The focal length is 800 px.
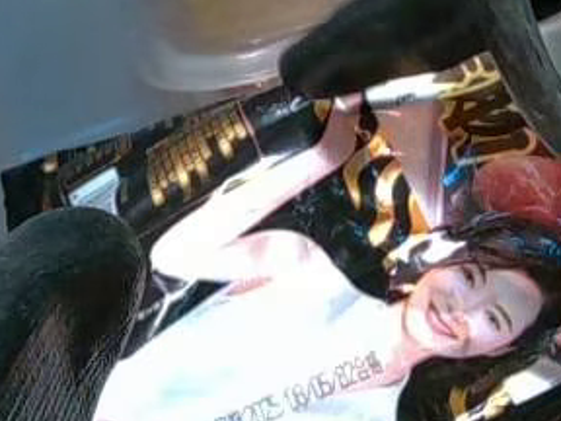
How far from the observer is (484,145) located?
19.8cm

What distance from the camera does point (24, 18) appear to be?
1.163ft

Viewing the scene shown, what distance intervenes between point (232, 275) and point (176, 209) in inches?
0.99

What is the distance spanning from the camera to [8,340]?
68 mm

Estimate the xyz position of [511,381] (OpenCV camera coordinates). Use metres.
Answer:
(0.057, 0.042, 0.194)

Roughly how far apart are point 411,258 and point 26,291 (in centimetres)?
13.7

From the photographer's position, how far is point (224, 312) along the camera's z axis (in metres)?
0.200

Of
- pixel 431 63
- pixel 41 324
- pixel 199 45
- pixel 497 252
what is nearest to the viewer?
pixel 41 324

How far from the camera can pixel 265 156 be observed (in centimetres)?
20.9

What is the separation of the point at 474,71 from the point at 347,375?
0.083 m

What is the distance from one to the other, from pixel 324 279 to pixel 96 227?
117mm

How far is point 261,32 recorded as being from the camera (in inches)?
11.34

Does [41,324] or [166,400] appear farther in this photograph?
[166,400]

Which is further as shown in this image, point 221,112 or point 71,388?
point 221,112

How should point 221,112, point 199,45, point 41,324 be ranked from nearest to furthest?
point 41,324 < point 221,112 < point 199,45

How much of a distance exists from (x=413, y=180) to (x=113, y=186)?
0.287ft

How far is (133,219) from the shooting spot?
217 millimetres

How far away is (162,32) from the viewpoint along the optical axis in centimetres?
30.6

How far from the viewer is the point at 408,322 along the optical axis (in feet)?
0.644

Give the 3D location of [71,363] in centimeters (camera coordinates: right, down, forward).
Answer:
(-2.1, 1.5, 8.2)

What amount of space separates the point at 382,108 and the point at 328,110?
0.047ft

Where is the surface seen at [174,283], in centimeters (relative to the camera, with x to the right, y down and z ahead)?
(-2.7, 1.8, 20.2)
